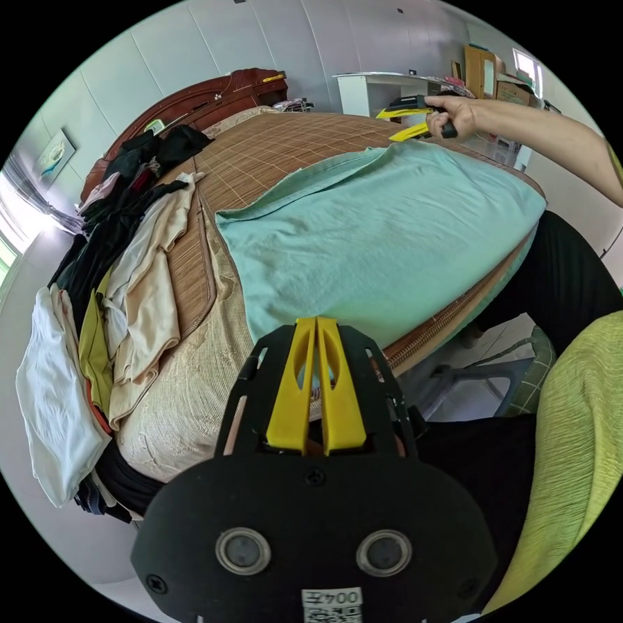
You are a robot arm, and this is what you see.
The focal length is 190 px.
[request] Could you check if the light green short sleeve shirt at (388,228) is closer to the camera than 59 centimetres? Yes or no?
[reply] Yes.
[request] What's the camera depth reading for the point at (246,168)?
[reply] 66.7 centimetres.
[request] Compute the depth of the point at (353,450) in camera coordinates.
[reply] 5.7 centimetres.
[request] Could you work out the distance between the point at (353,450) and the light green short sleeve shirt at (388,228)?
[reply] 32.9 centimetres.
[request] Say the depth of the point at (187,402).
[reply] 22.4 centimetres.
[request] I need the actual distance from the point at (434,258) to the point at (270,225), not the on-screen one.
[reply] 31.5 centimetres.
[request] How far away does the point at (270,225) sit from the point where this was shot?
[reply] 38.6 centimetres.
